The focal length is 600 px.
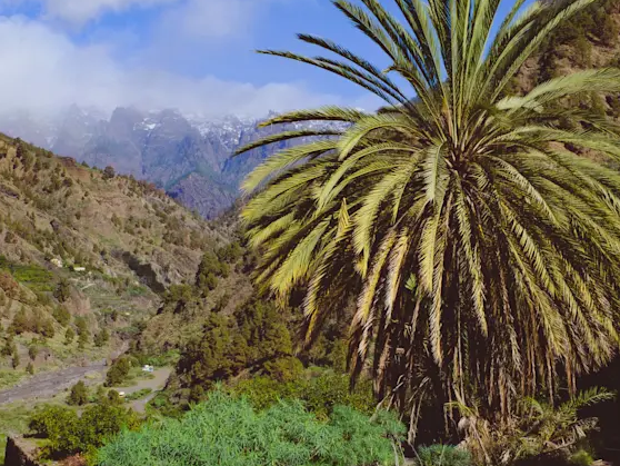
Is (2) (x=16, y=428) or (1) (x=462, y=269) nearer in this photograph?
(1) (x=462, y=269)

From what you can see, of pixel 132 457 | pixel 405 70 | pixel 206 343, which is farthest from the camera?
pixel 206 343

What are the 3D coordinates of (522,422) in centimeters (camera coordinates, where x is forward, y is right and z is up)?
(1122, 397, -353)

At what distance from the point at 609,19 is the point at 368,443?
39848 mm

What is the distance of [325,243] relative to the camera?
936 centimetres

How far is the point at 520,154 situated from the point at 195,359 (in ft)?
100

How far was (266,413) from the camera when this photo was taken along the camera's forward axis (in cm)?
927

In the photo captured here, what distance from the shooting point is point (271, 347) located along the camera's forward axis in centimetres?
3200

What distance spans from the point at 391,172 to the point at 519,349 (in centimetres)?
326

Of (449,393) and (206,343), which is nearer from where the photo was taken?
(449,393)

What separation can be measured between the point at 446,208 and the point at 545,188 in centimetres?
141

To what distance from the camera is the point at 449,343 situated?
9254 mm

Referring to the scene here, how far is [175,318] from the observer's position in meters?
63.9

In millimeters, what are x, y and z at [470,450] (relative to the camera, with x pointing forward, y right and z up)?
(9713, 2600, -3528)

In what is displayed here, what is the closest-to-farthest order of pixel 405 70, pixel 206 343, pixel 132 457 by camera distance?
1. pixel 132 457
2. pixel 405 70
3. pixel 206 343

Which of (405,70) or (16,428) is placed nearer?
(405,70)

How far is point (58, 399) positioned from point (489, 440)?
46661mm

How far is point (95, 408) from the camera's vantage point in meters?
14.9

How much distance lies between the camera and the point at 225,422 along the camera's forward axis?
791 centimetres

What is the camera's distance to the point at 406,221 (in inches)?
356

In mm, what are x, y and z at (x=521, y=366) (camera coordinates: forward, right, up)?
(8832, 3111, -1960)

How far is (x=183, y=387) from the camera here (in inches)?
1508

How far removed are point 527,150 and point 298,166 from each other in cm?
362
